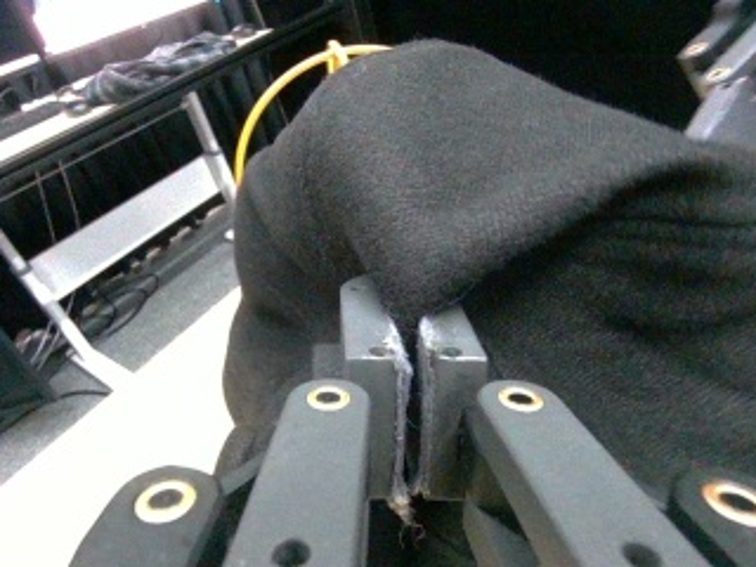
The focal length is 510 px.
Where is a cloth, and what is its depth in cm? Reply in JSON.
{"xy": [128, 76], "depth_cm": 114.8}
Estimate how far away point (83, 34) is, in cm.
140.9
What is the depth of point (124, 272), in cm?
210.3
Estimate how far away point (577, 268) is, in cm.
9.9
